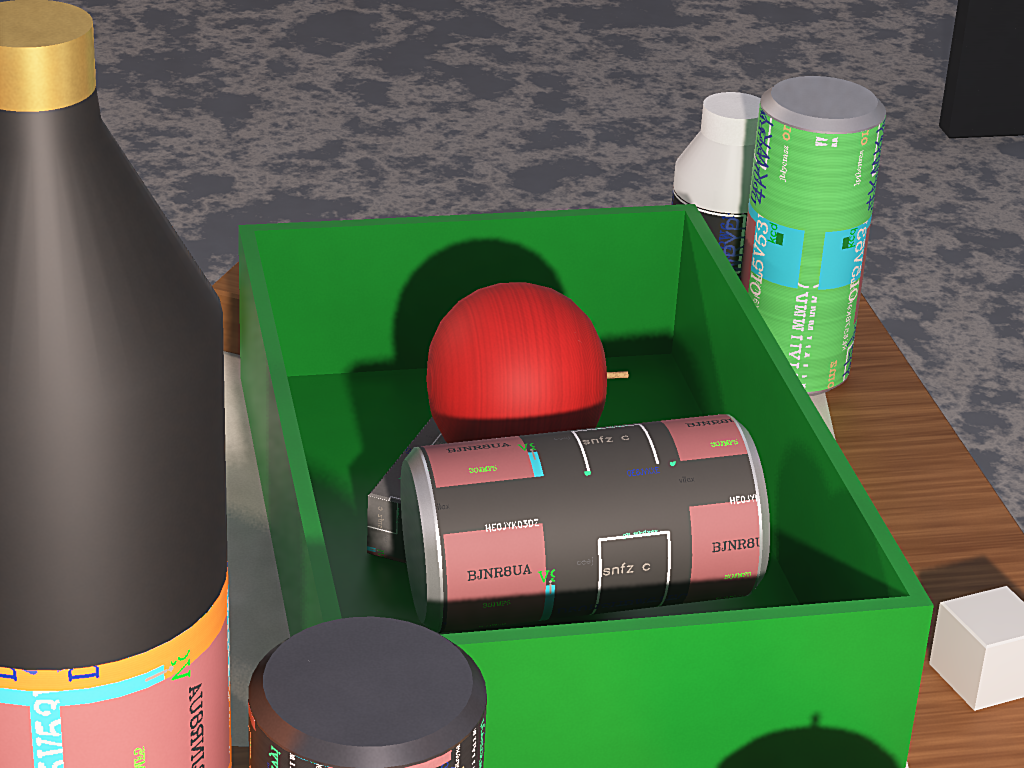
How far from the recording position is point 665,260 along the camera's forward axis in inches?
40.02

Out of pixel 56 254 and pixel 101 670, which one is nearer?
pixel 56 254

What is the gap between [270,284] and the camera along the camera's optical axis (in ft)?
3.228

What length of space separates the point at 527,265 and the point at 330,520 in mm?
160

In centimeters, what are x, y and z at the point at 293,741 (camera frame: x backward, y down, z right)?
(-61.6, 9.6, -5.8)

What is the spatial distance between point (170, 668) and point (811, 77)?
492mm

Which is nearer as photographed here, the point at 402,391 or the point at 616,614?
the point at 616,614

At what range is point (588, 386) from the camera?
863 mm

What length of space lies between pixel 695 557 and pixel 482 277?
241 millimetres

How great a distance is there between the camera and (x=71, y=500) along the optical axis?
1.825 ft

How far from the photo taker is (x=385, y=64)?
131.93 inches

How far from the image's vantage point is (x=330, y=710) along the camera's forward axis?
0.624 metres

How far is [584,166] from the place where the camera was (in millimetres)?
3084

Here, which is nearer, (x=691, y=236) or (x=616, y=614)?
(x=616, y=614)

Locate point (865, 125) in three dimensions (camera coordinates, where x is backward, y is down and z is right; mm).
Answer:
(-956, -107, 147)

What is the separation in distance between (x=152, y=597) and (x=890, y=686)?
0.294 meters

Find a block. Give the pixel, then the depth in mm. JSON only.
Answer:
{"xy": [981, 647], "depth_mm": 821}

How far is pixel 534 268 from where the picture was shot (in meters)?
1.006
